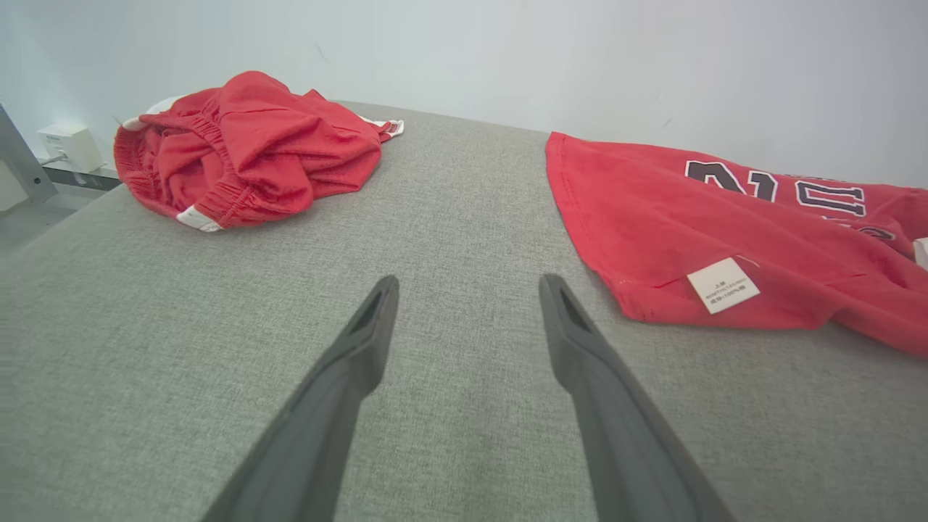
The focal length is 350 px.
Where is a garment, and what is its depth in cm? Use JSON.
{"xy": [243, 149], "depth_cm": 21.5}
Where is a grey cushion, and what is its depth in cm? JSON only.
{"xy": [175, 321], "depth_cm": 17.9}
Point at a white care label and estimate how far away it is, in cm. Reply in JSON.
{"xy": [723, 285], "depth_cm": 18.8}
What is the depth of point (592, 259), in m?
0.23
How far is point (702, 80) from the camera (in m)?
0.52
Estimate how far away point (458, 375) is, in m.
0.17
